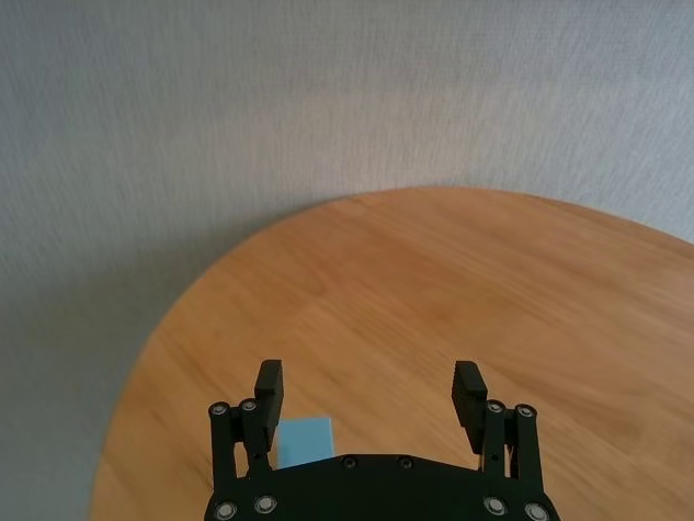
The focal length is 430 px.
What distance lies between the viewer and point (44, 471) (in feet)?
2.057

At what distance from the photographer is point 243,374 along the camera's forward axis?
0.301 meters

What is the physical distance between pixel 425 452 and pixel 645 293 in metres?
0.276

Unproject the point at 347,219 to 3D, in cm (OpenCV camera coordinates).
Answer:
(0.0, -4.4, 46.7)

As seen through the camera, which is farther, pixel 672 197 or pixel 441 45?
pixel 672 197

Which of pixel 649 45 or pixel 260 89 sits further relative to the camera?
pixel 649 45

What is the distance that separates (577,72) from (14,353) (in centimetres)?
73.8

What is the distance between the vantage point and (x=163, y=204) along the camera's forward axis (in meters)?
0.443

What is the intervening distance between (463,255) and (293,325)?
0.189m

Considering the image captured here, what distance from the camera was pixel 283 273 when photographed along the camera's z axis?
39.0 cm

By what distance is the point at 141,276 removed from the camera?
0.485m

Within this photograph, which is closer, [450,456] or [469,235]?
[450,456]

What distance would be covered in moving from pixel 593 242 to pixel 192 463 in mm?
430

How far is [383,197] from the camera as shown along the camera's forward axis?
0.507 meters

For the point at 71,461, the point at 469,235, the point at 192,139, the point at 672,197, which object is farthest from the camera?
the point at 672,197

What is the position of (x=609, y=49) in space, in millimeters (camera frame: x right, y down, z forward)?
(306, -246, 504)

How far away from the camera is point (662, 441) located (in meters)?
0.279

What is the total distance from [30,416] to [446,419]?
1.846ft

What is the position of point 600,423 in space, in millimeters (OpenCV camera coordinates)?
(169, 109, 287)

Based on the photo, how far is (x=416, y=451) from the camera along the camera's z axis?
26.4cm

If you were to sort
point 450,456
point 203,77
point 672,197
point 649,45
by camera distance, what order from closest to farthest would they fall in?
point 450,456, point 203,77, point 649,45, point 672,197

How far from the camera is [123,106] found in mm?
375

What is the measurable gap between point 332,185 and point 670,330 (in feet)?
1.145
